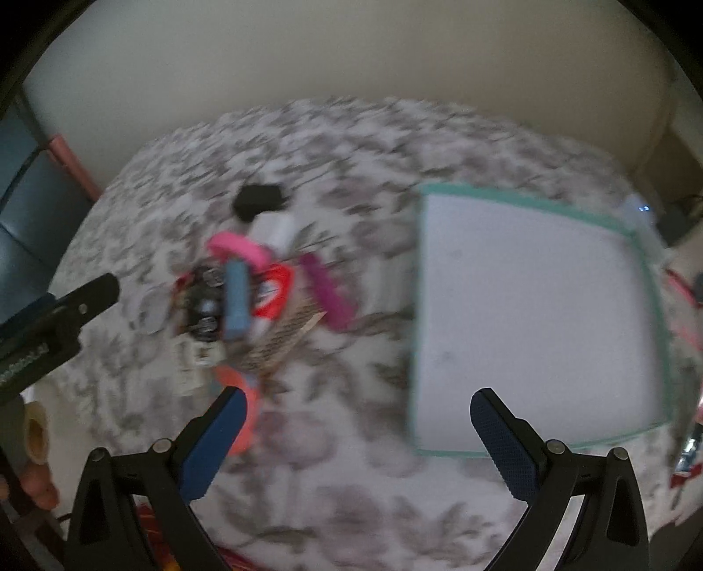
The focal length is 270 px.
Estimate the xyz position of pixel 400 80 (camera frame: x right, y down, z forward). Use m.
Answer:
(0.082, -0.431, 0.367)

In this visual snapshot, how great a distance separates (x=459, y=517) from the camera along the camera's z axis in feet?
0.483

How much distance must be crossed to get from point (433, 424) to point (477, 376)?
5.0 cm

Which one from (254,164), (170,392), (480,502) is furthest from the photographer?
(254,164)

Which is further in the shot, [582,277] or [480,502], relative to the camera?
[582,277]

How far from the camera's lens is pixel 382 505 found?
0.160 m

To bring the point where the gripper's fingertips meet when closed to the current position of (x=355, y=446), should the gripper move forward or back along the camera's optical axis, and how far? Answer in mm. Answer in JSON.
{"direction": "forward", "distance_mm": 53}

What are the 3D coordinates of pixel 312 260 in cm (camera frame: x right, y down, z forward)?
(-4.0, -4.5, 24.0)

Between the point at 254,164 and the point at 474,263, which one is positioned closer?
the point at 474,263

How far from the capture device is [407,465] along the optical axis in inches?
6.74

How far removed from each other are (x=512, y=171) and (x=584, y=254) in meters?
0.137

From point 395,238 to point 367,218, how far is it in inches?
1.52

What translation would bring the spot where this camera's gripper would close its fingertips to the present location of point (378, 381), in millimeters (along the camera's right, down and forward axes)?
(15, 18, 71)

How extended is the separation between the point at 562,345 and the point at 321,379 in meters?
0.209

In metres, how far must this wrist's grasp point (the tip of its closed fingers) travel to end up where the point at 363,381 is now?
0.075

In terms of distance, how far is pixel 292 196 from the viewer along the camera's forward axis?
29.4cm

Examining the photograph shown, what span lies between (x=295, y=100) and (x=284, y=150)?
0.223 meters

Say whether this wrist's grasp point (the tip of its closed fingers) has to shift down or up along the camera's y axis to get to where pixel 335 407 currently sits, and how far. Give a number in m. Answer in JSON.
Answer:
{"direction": "down", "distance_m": 0.038}

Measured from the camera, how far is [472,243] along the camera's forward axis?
23.4cm

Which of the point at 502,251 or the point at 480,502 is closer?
the point at 480,502

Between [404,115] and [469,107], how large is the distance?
0.434ft

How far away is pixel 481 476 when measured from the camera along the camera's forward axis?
0.159m

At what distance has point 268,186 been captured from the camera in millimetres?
272

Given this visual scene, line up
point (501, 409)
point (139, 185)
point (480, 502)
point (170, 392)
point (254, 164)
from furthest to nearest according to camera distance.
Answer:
1. point (139, 185)
2. point (254, 164)
3. point (170, 392)
4. point (480, 502)
5. point (501, 409)

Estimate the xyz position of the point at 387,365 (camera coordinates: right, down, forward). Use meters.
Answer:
(0.024, 0.043, 0.205)

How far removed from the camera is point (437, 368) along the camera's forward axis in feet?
0.642

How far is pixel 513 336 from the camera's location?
0.641 feet
